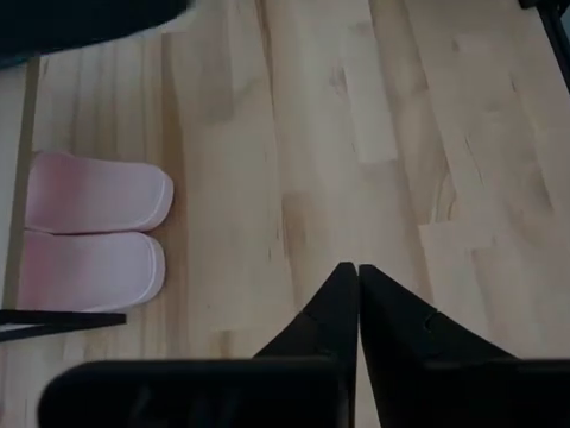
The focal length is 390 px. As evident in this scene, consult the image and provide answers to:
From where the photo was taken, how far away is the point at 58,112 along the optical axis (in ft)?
1.737

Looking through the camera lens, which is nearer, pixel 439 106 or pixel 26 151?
pixel 26 151

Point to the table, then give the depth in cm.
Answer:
(358,214), 41.0 cm

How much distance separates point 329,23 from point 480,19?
187mm

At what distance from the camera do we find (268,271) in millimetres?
411

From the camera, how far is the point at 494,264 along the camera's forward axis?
366mm

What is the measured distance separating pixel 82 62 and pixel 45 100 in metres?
0.070

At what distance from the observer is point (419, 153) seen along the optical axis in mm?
415

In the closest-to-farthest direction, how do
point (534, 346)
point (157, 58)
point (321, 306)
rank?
point (321, 306) → point (534, 346) → point (157, 58)

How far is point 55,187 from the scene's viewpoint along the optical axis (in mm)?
456

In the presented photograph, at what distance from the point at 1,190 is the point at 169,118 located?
21.4 cm

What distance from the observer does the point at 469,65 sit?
0.434 meters

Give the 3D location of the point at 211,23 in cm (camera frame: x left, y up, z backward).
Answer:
(9.7, 25.6, -52.7)

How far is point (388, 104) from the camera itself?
44.0 cm

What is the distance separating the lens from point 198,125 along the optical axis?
48.3 centimetres

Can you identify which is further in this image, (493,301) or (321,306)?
(493,301)

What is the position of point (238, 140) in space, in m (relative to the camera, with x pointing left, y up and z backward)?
(0.055, 0.087, -0.465)

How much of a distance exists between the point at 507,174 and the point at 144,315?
1.372 feet
